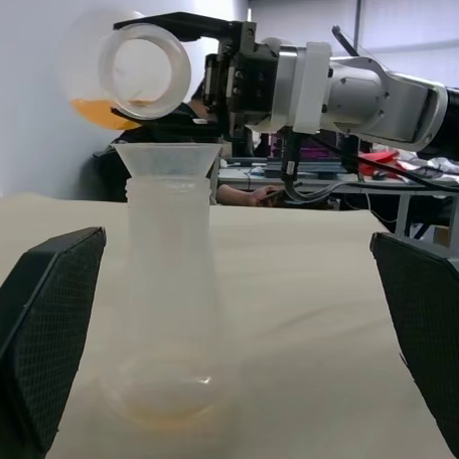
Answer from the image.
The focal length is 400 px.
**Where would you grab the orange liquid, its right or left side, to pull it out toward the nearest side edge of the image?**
Left

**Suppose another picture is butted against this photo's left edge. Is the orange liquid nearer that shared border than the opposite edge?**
Yes

